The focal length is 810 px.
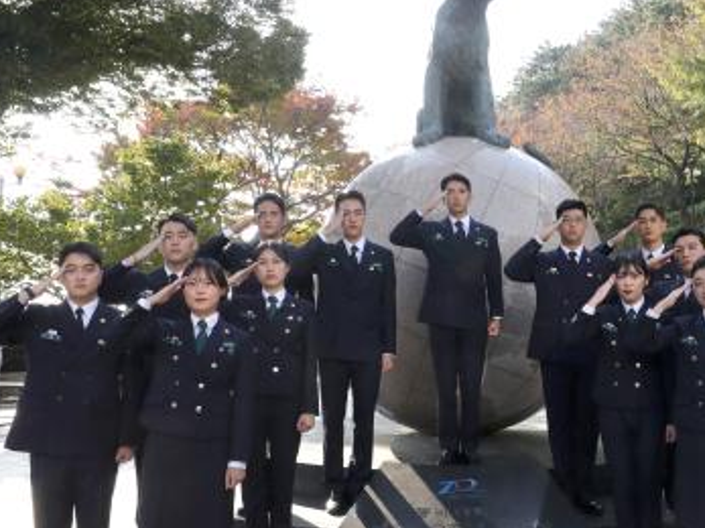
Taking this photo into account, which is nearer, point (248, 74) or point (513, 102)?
point (248, 74)

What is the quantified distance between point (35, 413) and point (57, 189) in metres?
21.1

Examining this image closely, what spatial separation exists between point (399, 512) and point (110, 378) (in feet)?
6.09

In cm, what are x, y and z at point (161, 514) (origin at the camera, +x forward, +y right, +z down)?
(386, -87, 116)

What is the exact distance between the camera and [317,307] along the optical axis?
17.3ft

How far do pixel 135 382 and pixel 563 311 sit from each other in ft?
8.37

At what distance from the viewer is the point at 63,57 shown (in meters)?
12.2

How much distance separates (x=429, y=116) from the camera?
22.1ft

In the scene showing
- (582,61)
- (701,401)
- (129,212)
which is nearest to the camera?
(701,401)

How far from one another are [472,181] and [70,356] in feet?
10.4

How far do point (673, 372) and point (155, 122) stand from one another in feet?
77.0

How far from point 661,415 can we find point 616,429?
267 mm

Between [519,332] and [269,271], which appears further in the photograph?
[519,332]

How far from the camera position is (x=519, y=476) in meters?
5.16

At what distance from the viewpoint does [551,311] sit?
16.6 feet

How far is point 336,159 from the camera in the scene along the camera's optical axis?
2560 cm

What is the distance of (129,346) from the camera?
4.27m

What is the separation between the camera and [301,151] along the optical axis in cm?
2565

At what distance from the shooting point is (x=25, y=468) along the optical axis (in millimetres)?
10854

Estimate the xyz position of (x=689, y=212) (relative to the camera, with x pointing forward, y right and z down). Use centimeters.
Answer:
(2932, 1264, -197)

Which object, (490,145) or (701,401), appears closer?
(701,401)

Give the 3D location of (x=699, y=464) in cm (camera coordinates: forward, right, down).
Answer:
(395, 177, 103)

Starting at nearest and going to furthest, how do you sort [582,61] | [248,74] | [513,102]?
[248,74] < [582,61] < [513,102]
